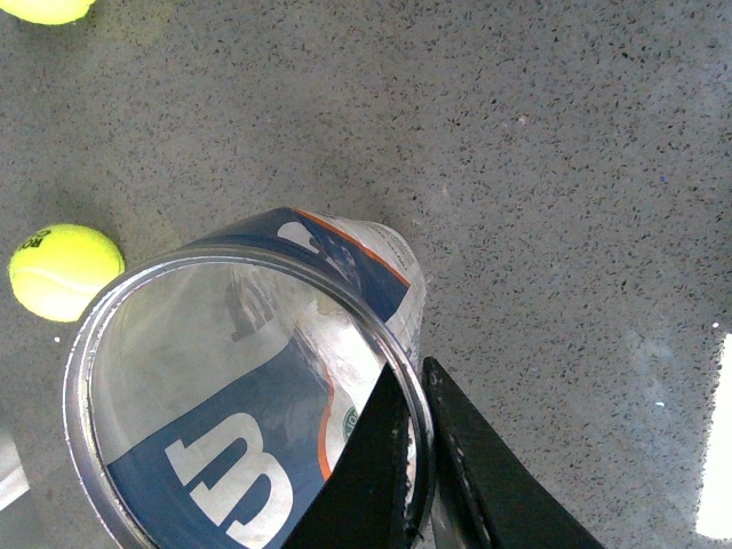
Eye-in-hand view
For the spot at pixel (x=507, y=315) versus the spot at pixel (x=153, y=197), closer to the camera is the spot at pixel (x=507, y=315).
From the viewpoint of this photo, the spot at pixel (x=594, y=82) is 226 mm away.
From where the picture was taken, the spot at pixel (x=28, y=161) is about 344 mm away.
Out of the spot at pixel (x=56, y=532) and the spot at pixel (x=685, y=432), the one further from the camera is the spot at pixel (x=56, y=532).
